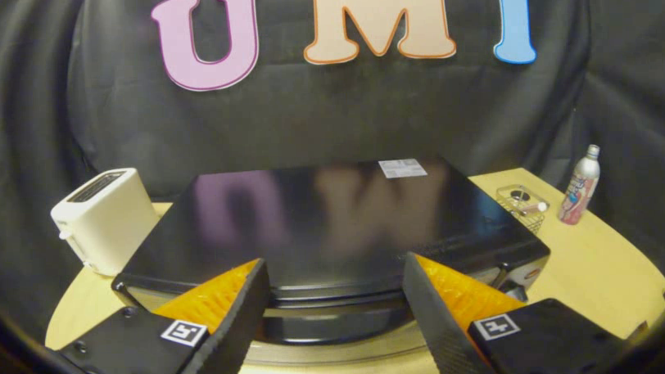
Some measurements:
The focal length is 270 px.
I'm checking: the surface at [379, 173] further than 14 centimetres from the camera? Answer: Yes.
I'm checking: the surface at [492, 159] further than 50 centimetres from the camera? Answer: Yes.
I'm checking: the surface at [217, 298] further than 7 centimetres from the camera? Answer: Yes.
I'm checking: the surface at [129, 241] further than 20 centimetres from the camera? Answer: Yes.
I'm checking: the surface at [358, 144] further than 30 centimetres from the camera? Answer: Yes.
